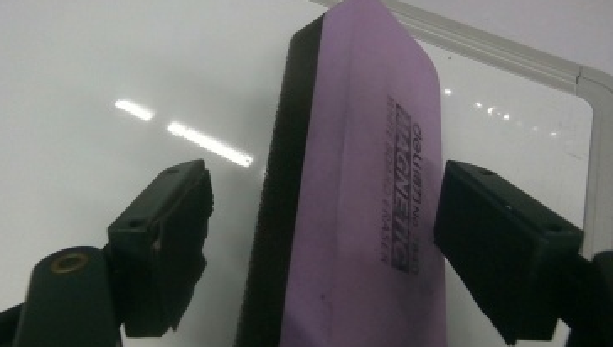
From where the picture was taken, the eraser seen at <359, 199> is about 0.086 meters away.
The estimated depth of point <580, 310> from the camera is 0.064 meters.
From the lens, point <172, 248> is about 0.071 meters away.
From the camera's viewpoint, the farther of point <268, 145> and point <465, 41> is point <465, 41>.
